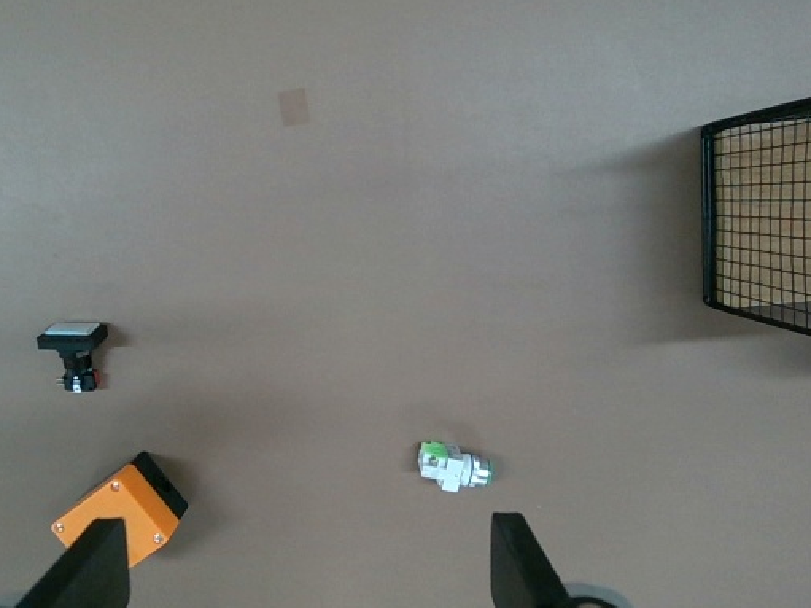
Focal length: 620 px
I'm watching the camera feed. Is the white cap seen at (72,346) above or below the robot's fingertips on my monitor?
above

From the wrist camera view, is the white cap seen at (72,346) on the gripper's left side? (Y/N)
Y

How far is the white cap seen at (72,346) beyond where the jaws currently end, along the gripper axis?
about 360 millimetres

